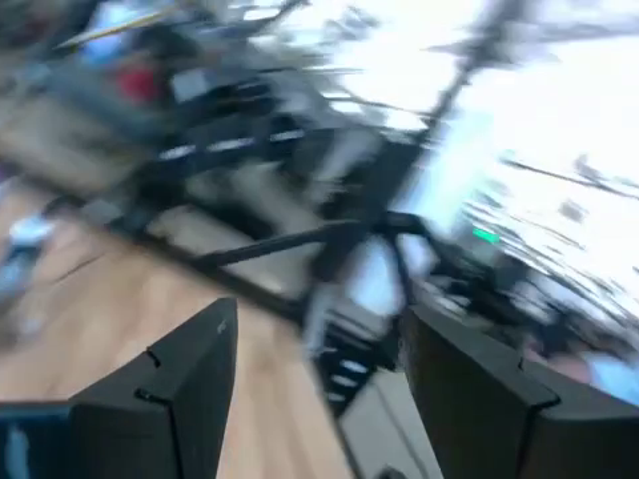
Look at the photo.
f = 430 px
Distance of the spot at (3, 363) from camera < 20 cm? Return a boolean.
false
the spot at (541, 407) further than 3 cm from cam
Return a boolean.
true
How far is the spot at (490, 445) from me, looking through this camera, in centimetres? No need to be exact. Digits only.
7
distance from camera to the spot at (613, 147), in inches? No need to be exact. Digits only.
94
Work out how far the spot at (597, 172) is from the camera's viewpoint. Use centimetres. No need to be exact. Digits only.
238
